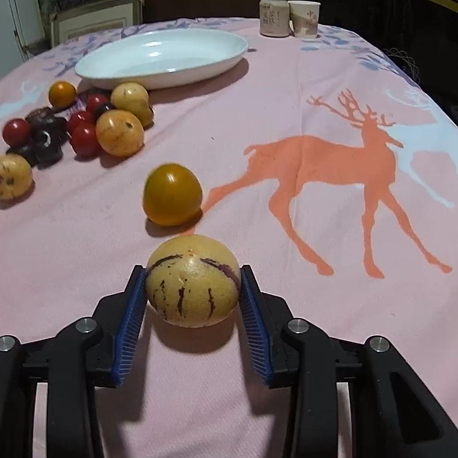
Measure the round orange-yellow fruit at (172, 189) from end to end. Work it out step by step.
Actual size ≈ 3.8 cm
Edges: (172, 162), (172, 226)
Size in pixels = 226 - 162 = 64 px
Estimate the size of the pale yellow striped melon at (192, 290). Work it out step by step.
Actual size ≈ 3.9 cm
Edges: (190, 328), (195, 234)
Size in pixels = √((195 - 190)² + (328 - 234)²) = 94 px
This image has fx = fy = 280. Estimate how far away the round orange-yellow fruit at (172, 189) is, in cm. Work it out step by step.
Distance = focal length × actual size / size in pixels = 280 × 3.8 / 64 = 16.6 cm
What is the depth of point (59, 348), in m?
0.064
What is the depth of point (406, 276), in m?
0.128
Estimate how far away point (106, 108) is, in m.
0.256
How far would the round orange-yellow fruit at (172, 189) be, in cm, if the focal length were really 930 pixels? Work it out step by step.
Distance = focal length × actual size / size in pixels = 930 × 3.8 / 64 = 55.2 cm
